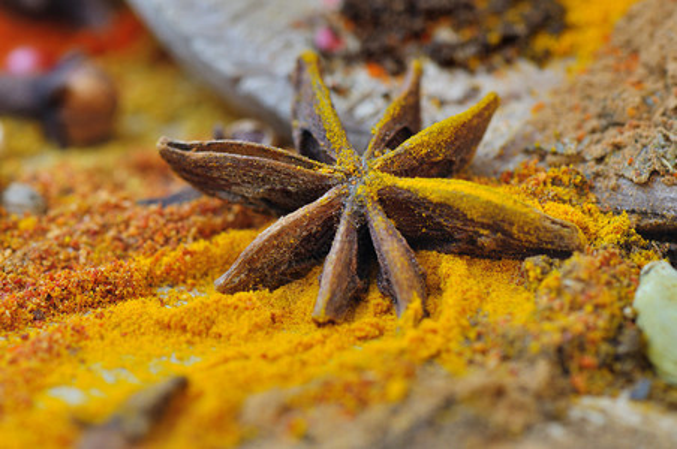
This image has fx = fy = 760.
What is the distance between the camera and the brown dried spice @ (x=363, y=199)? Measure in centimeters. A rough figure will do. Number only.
5

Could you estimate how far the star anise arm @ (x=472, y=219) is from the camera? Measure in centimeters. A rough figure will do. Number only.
5

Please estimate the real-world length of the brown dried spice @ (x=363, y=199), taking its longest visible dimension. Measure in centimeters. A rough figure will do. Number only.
3

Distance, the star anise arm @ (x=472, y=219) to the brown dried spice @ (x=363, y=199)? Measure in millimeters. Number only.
8

